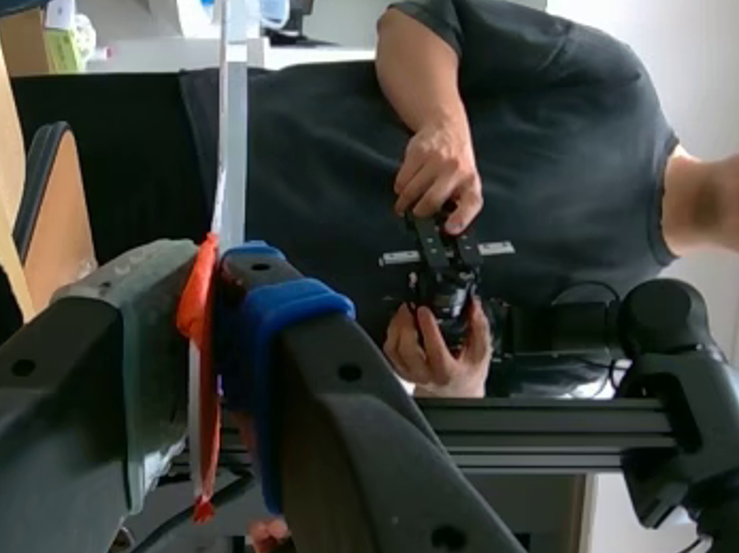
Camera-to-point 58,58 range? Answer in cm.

approx. 206.4 cm

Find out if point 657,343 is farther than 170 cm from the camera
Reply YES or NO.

NO

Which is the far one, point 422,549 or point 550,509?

point 550,509

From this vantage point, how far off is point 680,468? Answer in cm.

approx. 92.0 cm

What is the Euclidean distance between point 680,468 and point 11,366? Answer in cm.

approx. 93.0 cm

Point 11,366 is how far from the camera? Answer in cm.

approx. 8.7 cm

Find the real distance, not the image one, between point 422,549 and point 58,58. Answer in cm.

approx. 223.1 cm

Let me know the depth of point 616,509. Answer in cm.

approx. 302.0 cm

